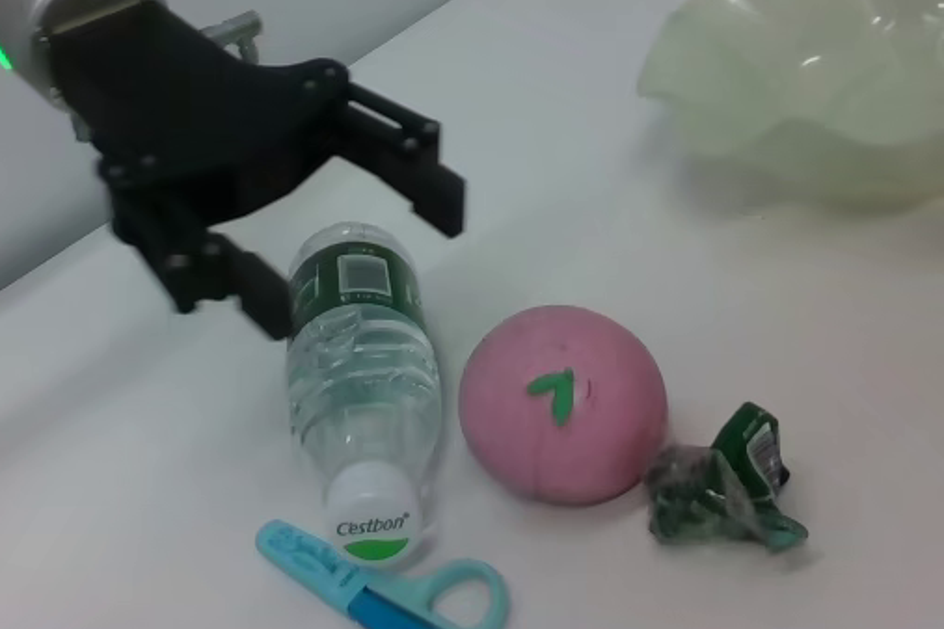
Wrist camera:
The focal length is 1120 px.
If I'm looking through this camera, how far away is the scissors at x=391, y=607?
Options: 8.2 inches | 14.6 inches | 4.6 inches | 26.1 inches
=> 14.6 inches
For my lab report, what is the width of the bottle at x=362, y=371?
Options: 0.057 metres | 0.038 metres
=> 0.057 metres
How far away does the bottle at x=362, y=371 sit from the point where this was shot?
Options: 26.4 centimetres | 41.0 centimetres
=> 41.0 centimetres
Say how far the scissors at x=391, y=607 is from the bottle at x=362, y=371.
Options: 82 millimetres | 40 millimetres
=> 82 millimetres
